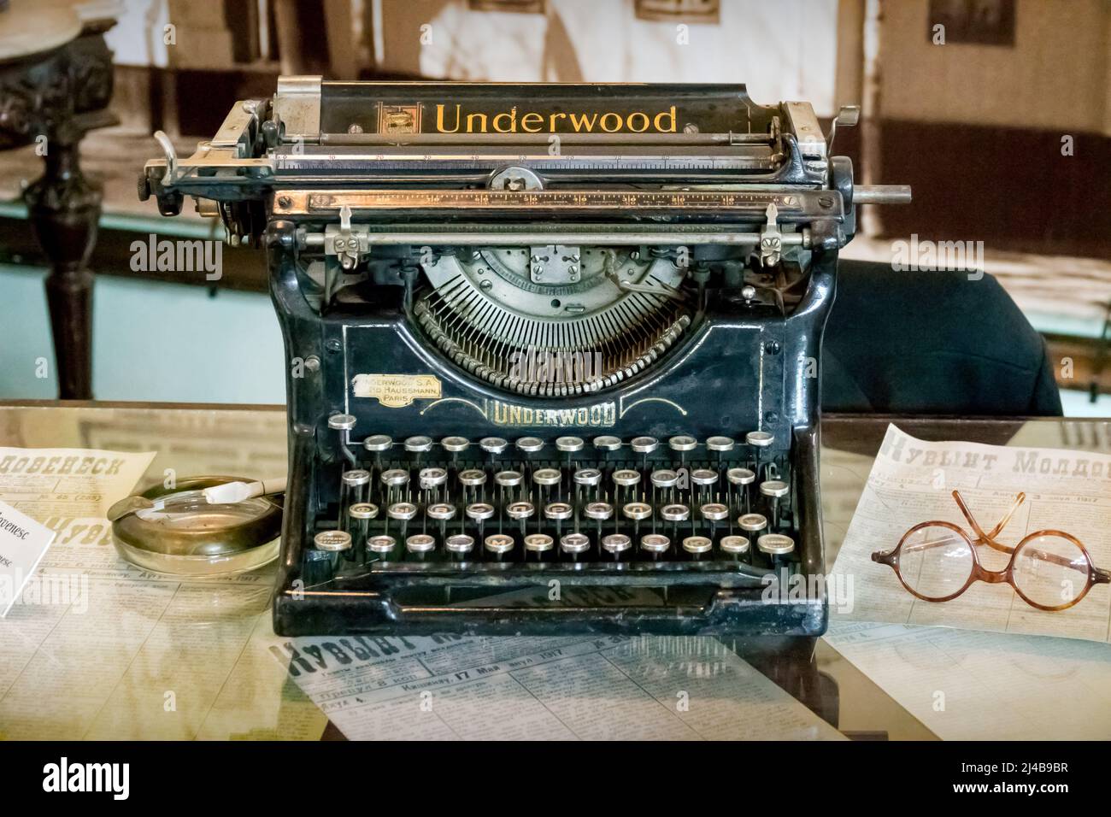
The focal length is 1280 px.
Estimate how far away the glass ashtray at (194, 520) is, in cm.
239.1
